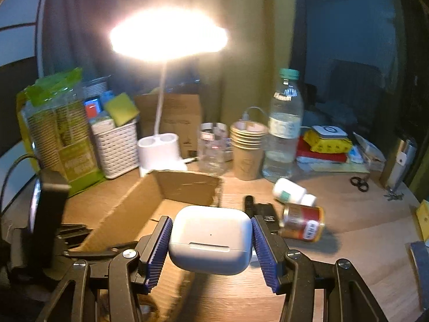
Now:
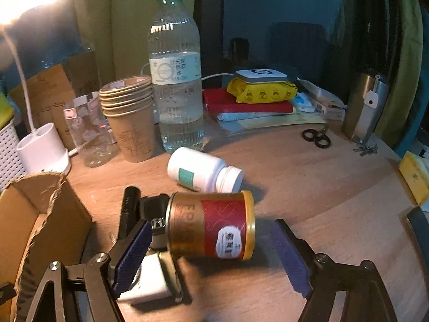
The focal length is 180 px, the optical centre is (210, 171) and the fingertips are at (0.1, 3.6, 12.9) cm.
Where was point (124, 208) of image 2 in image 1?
[246, 207]
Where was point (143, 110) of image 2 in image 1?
[260, 149]
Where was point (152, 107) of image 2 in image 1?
[264, 147]
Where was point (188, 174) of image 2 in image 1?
[286, 194]
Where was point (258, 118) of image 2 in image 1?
[323, 163]
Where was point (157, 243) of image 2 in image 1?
[270, 230]
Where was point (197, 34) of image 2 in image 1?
[302, 107]
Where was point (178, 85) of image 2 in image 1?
[287, 139]
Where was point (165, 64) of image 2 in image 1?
[283, 125]
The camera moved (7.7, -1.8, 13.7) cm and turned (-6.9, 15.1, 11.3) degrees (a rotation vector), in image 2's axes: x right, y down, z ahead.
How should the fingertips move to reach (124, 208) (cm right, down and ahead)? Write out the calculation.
In image 1: (246, 207)
Lens distortion: too large to triangulate
Depth ≈ 16.5 cm
Right of the camera ≈ -8.8 cm
Down from the camera ≈ 3.7 cm
Offset = (right, down, depth) - fingertips = (-8.8, 3.7, 16.5) - (0.1, 3.6, 12.9) = (-8.9, 0.1, 3.6) cm
Between the fingers? no
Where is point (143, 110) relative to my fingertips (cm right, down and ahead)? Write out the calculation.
In image 1: (260, 149)
Lens distortion: too large to triangulate
Depth ≈ 20.2 cm
Right of the camera ≈ -8.4 cm
Down from the camera ≈ -7.5 cm
Offset = (right, down, depth) - fingertips = (-8.4, -7.5, 20.2) - (0.1, 3.6, 12.9) = (-8.5, -11.1, 7.3) cm
Between the fingers? no
